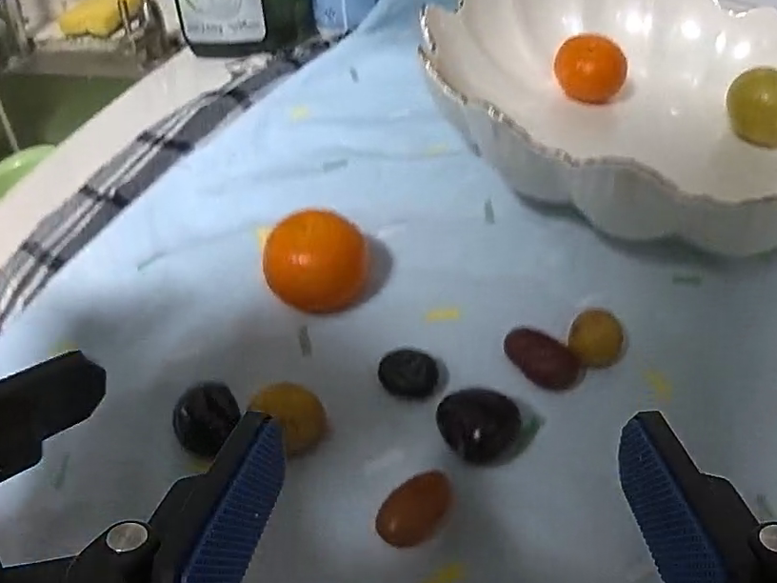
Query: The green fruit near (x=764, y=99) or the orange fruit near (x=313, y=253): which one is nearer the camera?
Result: the orange fruit
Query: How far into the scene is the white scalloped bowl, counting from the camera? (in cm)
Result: 35.2 centimetres
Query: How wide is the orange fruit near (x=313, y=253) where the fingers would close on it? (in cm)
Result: 4.4 centimetres
